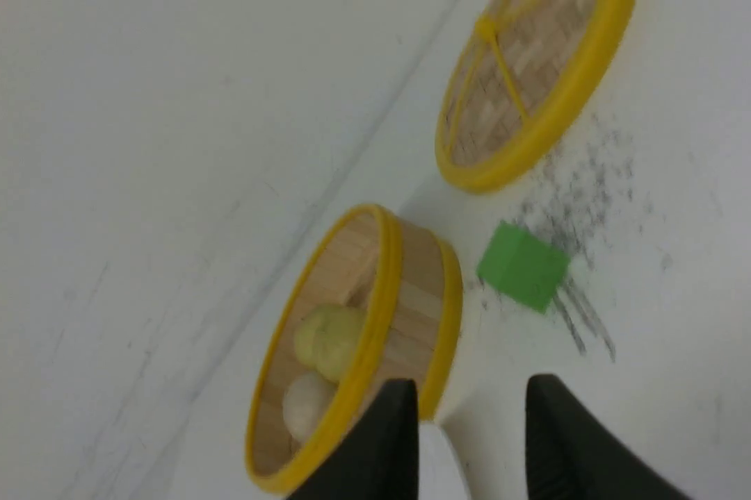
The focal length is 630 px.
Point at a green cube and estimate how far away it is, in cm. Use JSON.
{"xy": [521, 266], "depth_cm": 35.7}
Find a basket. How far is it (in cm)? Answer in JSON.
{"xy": [382, 266], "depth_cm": 42.8}
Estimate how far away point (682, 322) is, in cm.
28.1
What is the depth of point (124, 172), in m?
0.847
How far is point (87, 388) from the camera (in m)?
1.033
